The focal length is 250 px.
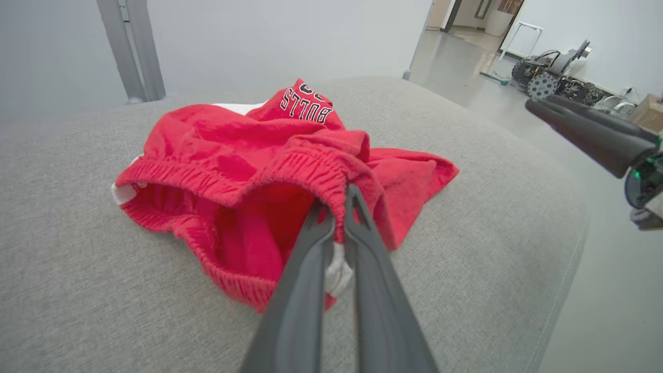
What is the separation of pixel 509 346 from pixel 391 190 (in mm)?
147

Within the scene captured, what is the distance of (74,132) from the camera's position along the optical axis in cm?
25.1

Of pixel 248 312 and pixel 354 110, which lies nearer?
pixel 248 312

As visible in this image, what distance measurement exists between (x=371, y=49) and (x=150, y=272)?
3.128 ft

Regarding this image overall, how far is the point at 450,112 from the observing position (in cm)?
48.0

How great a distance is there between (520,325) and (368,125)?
273mm

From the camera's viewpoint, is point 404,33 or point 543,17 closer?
point 404,33

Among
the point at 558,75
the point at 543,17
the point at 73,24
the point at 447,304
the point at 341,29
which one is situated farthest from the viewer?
the point at 543,17

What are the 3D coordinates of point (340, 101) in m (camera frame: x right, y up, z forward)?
(0.016, 0.126, 0.415)

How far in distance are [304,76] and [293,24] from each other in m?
0.156

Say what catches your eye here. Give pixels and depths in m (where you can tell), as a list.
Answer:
- red band [311,171]
- wheeled machine [555,72]: 2.111 m

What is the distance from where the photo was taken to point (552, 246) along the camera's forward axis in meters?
0.266

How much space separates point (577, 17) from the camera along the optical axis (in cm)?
229.4

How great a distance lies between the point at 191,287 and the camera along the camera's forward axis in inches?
6.20

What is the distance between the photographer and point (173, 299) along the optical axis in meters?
0.151

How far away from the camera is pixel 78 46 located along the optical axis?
0.451 m

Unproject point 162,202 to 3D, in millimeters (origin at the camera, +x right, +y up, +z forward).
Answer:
(-124, -18, 184)

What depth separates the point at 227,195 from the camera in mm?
140
